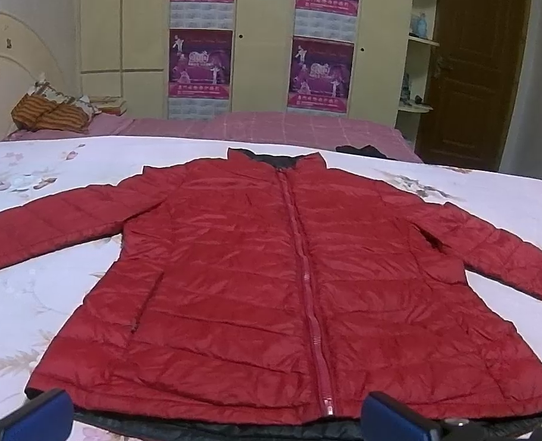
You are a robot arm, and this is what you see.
<question>Is the spot at (201, 22) nearer the camera than the pink cover at (260, 127), or is it the reverse?</question>
<answer>The closer one is the pink cover at (260, 127).</answer>
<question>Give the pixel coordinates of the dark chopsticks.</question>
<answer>This photo doesn't show any dark chopsticks.</answer>
<question>Camera-to-red quilted puffer jacket at (272, 290) range? No need to be exact.</question>
<answer>0.5 m or so.</answer>
<question>Point to the brown door.</question>
<answer>(480, 46)</answer>
